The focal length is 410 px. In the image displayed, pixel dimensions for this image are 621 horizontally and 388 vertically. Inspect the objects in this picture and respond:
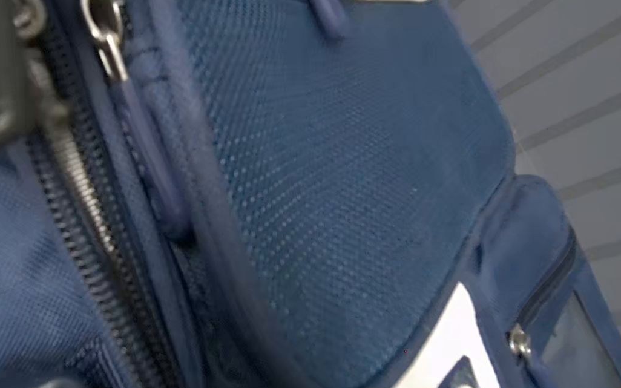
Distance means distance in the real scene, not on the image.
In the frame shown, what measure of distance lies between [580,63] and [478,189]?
33.6cm

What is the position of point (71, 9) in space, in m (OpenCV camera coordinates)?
(-0.041, -0.031, 0.063)

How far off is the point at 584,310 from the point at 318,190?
0.820 feet

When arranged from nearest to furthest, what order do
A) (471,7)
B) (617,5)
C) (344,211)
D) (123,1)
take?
(123,1) < (344,211) < (617,5) < (471,7)

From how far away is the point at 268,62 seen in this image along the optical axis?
0.102 metres

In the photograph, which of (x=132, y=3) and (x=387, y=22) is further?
(x=387, y=22)

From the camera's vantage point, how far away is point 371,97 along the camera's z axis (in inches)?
6.39

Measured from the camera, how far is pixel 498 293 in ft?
0.676

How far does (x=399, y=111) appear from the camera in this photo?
0.593 feet

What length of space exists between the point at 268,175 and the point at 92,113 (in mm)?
42

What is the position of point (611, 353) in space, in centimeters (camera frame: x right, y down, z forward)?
(16.9, 8.9, 30.8)

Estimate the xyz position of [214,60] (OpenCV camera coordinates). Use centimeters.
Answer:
(-2.1, -2.7, 8.6)

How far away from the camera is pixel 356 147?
0.139m

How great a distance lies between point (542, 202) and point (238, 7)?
218 millimetres

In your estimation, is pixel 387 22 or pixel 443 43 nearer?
pixel 387 22

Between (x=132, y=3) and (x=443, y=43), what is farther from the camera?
(x=443, y=43)

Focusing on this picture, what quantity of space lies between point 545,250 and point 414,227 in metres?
0.127

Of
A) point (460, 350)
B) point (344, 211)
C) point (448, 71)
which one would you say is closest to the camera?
point (344, 211)

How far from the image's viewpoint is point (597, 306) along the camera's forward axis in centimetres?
31.5

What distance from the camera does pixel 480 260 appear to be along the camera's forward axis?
196 millimetres

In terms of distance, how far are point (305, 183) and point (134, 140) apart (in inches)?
1.92

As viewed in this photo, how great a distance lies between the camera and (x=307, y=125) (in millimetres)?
114

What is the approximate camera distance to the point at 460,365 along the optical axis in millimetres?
163
